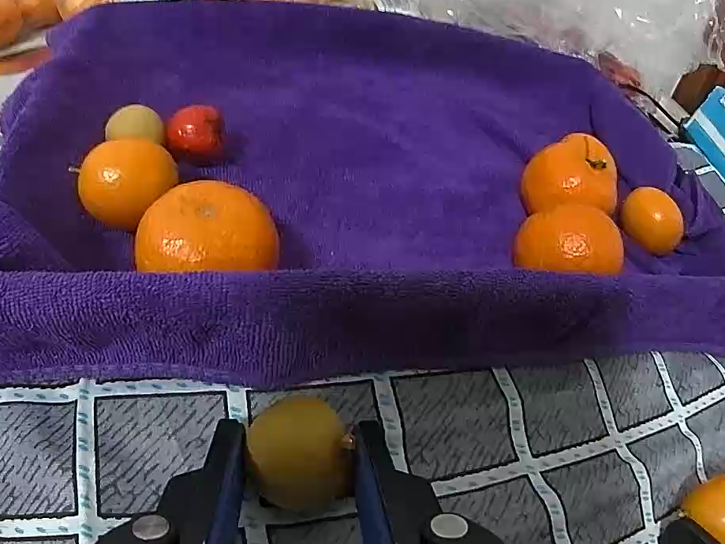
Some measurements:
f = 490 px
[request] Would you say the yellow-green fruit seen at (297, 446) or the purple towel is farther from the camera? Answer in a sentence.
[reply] The purple towel is deeper.
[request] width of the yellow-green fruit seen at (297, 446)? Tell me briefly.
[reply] About 0.023 meters.
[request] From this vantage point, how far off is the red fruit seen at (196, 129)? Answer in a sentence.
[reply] The red fruit seen at (196, 129) sits about 0.170 meters away.
